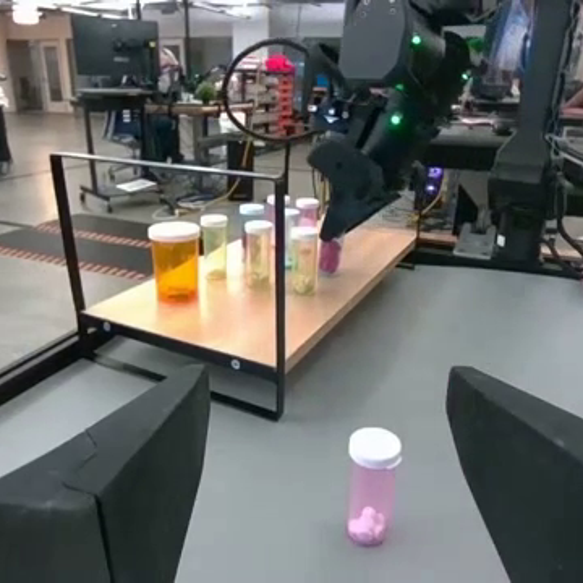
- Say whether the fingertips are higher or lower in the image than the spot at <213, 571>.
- higher
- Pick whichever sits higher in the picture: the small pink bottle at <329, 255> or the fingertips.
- the small pink bottle at <329, 255>
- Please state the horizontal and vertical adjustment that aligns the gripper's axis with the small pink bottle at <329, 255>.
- right 36 mm / down 92 mm
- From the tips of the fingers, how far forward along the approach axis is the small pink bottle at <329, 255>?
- 435 mm
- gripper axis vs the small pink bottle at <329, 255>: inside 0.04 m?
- no
